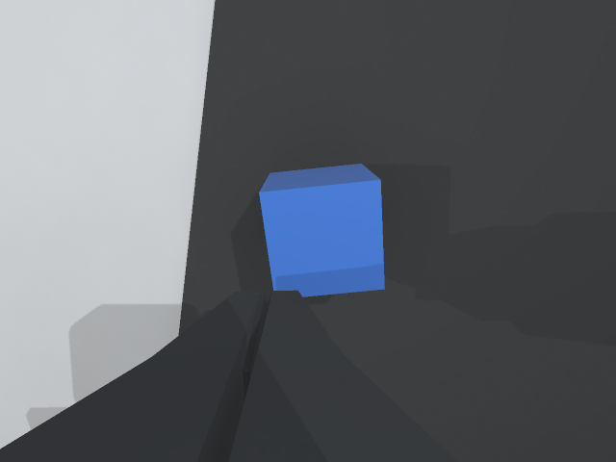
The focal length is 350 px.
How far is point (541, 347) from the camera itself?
15.7 centimetres

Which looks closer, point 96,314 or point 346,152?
point 346,152

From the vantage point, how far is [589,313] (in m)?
0.152

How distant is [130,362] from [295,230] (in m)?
0.113

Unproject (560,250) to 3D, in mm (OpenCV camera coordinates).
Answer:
(103, 8, 142)

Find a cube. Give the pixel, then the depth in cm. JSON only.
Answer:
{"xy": [324, 230], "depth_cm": 10.2}

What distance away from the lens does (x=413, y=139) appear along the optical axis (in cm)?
12.8

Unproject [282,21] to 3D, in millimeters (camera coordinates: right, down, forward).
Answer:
(-8, -69, 115)

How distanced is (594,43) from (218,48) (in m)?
0.127

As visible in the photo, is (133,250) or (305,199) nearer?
(305,199)

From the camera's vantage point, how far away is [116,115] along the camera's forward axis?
0.126 m

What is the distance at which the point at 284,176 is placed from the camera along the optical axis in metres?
0.119

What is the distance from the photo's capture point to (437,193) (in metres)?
0.134

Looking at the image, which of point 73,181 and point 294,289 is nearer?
point 294,289

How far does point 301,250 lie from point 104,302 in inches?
3.93

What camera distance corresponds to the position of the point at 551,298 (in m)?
0.149

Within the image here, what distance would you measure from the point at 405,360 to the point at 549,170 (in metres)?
0.097

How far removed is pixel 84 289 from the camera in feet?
0.485
